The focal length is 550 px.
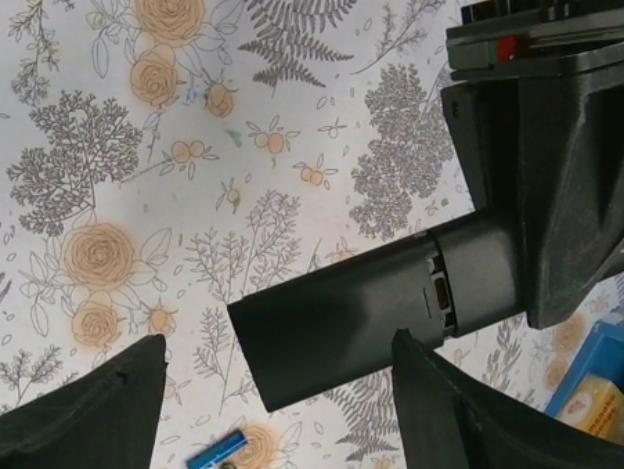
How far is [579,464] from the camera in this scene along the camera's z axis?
0.201 ft

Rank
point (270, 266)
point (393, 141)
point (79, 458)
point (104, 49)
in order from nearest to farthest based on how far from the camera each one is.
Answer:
point (79, 458) → point (104, 49) → point (270, 266) → point (393, 141)

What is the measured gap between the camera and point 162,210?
1.056ft

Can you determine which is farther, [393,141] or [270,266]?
[393,141]

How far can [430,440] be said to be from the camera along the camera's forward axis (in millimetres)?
107

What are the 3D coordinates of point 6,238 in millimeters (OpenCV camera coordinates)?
(-167, 2, 286)

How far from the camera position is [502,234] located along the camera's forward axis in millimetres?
172

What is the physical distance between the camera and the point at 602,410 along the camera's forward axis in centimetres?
47.6

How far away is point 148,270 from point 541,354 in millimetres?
356

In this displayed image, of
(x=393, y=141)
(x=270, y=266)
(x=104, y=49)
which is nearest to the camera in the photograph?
(x=104, y=49)

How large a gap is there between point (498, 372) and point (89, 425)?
44.0 cm

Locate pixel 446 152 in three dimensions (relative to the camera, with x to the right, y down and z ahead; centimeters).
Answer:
(9.7, -5.9, 40.7)

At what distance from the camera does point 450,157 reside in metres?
0.409

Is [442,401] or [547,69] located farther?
[547,69]

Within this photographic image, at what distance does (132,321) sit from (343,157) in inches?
6.84

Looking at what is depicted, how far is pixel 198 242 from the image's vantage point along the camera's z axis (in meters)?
0.335

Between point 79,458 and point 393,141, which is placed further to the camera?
point 393,141

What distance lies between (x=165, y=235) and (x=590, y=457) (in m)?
0.288

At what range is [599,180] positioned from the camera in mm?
161

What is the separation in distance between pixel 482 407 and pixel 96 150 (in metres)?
0.268

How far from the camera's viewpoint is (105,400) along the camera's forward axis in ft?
0.307

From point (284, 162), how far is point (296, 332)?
0.206m

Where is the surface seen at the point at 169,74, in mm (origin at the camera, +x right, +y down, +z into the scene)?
(-82, -91, 313)
